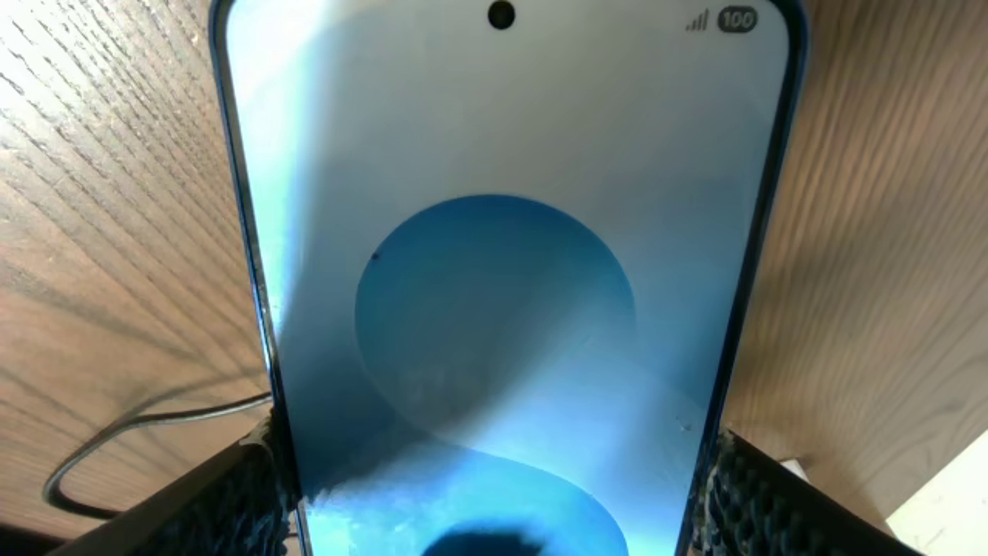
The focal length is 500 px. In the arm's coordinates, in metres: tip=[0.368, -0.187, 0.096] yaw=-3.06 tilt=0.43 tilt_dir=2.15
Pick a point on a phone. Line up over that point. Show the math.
Phone: at (505, 156)
Going straight down, the gripper lands at: (492, 456)
Error right in the picture: about 0.005 m
Error up in the picture: about 0.053 m
Picture right, in the arm's axes = (cos(yaw), sin(yaw)) = (cos(-3.06), sin(-3.06)) = (-0.997, -0.082)
Picture up, in the arm's axes = (-sin(yaw), cos(yaw)) = (0.082, -0.997)
Move = error right * picture right + error up * picture up = 0.005 * (-0.997, -0.082) + 0.053 * (0.082, -0.997) = (-0.001, -0.053) m
Goal = tip + move = (0.368, -0.187) + (-0.001, -0.053) = (0.367, -0.240) m
Length of the move = sqrt((-0.001)^2 + (-0.053)^2) = 0.053 m
Lined up before the move (within 0.02 m)? 0.053 >= 0.02, so no
